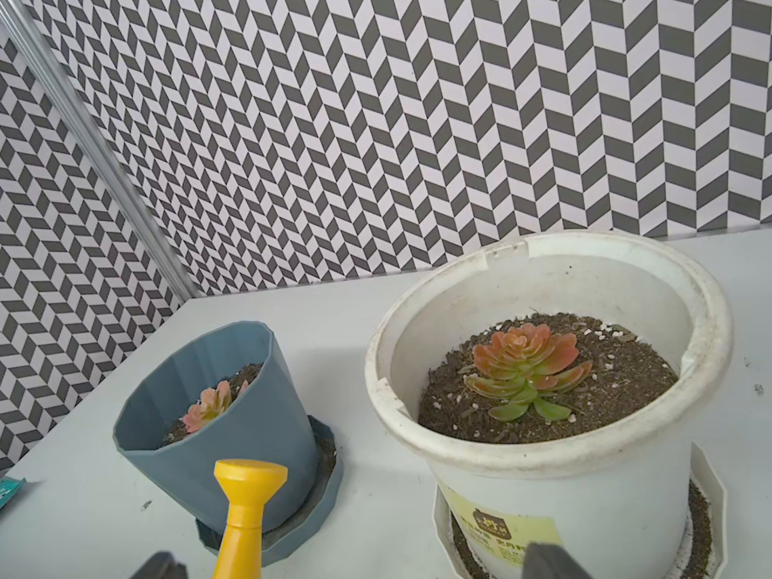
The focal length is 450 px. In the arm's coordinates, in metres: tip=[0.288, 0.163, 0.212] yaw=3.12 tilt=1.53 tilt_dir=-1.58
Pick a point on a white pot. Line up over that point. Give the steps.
White pot: pixel (590, 491)
Where the gripper would land: below the image
Error right in the image ~ 0.076 m
Error up in the image ~ 0.067 m
Image right, in the arm's axes = (cos(yaw), sin(yaw)) = (cos(3.12), sin(3.12)) = (-1.000, 0.022)
Image up, in the arm's axes = (-sin(yaw), cos(yaw)) = (-0.022, -1.000)
Move = error right * image right + error up * image up = 0.076 * (-1.000, 0.022) + 0.067 * (-0.022, -1.000) = (-0.077, -0.065) m
Target = tip + move = (0.288, 0.163) + (-0.077, -0.065) = (0.211, 0.098) m
Distance to move = sqrt((-0.077)**2 + (-0.065)**2) = 0.101 m
Lined up before the move (within 0.02 m)? 0.101 >= 0.02, so no
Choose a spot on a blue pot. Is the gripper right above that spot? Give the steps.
Blue pot: pixel (261, 429)
Where the gripper would land: below the image
Error right in the image ~ -0.092 m
Error up in the image ~ 0.178 m
Image right, in the arm's axes = (cos(yaw), sin(yaw)) = (cos(3.12), sin(3.12)) = (-1.000, 0.022)
Image up, in the arm's axes = (-sin(yaw), cos(yaw)) = (-0.022, -1.000)
Move = error right * image right + error up * image up = -0.092 * (-1.000, 0.022) + 0.178 * (-0.022, -1.000) = (0.088, -0.180) m
Target = tip + move = (0.288, 0.163) + (0.088, -0.180) = (0.376, -0.017) m
Distance to move = sqrt(0.088**2 + (-0.180)**2) = 0.200 m
Lined up (within 0.02 m)? 0.200 >= 0.02, so no
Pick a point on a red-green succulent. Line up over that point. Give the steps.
Red-green succulent: pixel (522, 358)
Where the gripper would land: below the image
Error right in the image ~ 0.079 m
Error up in the image ~ 0.148 m
Image right, in the arm's axes = (cos(yaw), sin(yaw)) = (cos(3.12), sin(3.12)) = (-1.000, 0.022)
Image up, in the arm's axes = (-sin(yaw), cos(yaw)) = (-0.022, -1.000)
Move = error right * image right + error up * image up = 0.079 * (-1.000, 0.022) + 0.148 * (-0.022, -1.000) = (-0.082, -0.146) m
Target = tip + move = (0.288, 0.163) + (-0.082, -0.146) = (0.206, 0.017) m
Distance to move = sqrt((-0.082)**2 + (-0.146)**2) = 0.167 m
Lined up before the move (within 0.02 m)? 0.167 >= 0.02, so no
